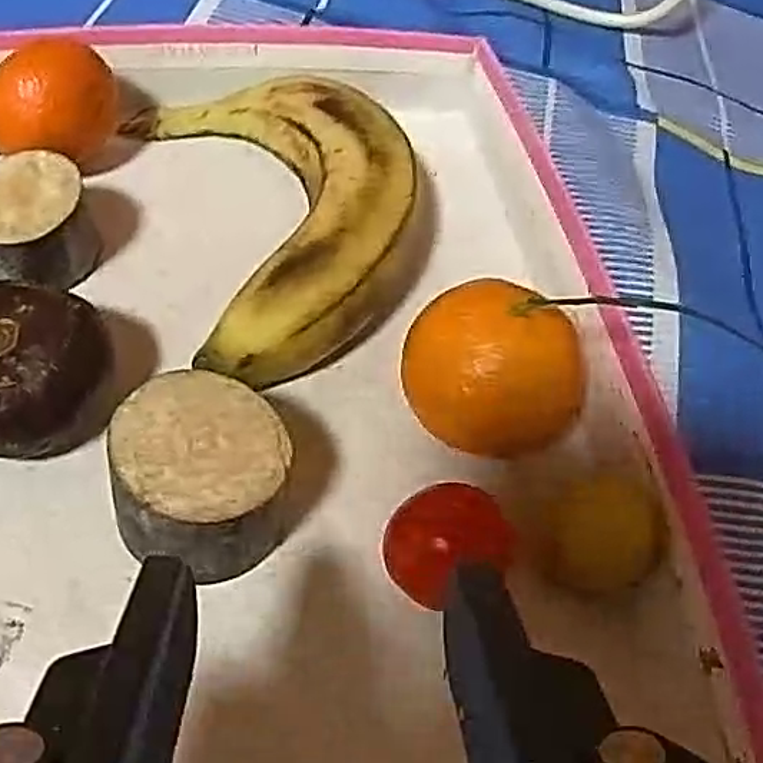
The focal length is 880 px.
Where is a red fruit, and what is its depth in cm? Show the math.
Position in the image: (453, 524)
Opposite edges: (389, 574), (498, 508)
Size in the image = sqrt((498 - 389)^2 + (574 - 508)^2) = 127 px
Physical size ≈ 2.5 cm
Depth = focal length * physical size / size in the image = 880 * 2.5 / 127 = 17.3 cm
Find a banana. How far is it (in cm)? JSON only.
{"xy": [325, 285], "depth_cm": 19.8}
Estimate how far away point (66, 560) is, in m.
0.173
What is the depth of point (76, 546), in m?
0.176
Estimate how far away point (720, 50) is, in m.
0.367
